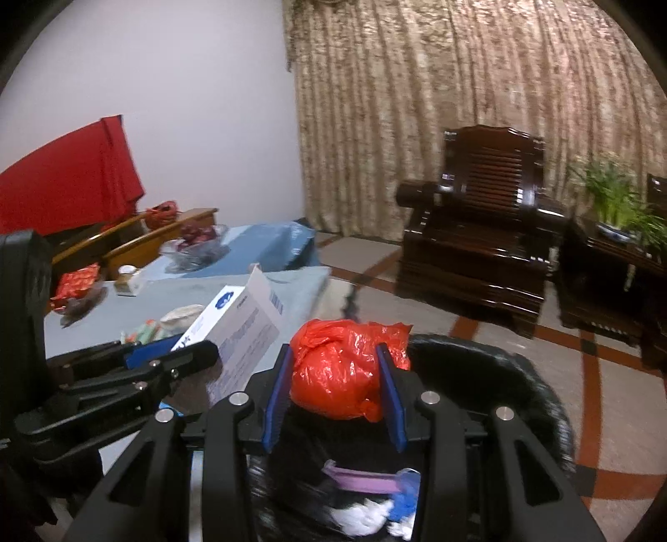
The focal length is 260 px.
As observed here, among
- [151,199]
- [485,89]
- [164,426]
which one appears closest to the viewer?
[164,426]

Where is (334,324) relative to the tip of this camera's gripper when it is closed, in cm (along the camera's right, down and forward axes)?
(0.0, -1.5, 0.6)

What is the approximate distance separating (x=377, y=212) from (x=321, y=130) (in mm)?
996

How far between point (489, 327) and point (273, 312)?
46.81 inches

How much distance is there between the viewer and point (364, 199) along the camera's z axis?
2.244m

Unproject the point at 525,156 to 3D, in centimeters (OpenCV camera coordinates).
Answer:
(118.7, -78.8, 110.4)

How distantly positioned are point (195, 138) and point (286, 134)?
97.7 cm

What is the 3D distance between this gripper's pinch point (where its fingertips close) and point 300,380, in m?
0.023

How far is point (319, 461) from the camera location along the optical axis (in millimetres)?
292

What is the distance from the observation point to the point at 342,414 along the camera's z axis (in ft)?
0.385

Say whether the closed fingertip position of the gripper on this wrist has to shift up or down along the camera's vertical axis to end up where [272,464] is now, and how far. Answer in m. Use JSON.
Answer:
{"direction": "down", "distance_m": 0.135}

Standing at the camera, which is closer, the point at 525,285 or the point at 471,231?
the point at 525,285

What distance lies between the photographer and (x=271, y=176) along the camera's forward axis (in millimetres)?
2286

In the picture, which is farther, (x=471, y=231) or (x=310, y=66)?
(x=310, y=66)

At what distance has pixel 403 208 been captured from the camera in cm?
206.1

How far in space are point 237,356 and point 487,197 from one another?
1684mm

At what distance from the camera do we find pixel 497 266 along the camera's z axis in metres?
0.973

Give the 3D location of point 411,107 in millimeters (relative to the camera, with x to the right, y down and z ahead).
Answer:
(617, -1400, 1613)

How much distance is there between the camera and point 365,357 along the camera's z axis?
12.1 centimetres

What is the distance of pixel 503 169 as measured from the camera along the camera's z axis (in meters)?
1.235

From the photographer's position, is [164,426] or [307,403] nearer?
[164,426]

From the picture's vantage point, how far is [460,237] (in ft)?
3.890

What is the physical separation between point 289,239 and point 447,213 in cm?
106.8

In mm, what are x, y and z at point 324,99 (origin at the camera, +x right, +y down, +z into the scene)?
(-90, -1778, 2005)

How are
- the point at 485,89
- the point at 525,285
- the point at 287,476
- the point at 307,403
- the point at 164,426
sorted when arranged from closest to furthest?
the point at 164,426
the point at 307,403
the point at 287,476
the point at 525,285
the point at 485,89

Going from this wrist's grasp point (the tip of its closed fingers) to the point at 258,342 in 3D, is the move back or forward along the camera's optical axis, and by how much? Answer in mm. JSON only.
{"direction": "forward", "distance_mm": 59}

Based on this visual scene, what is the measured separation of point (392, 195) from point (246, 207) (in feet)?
4.284
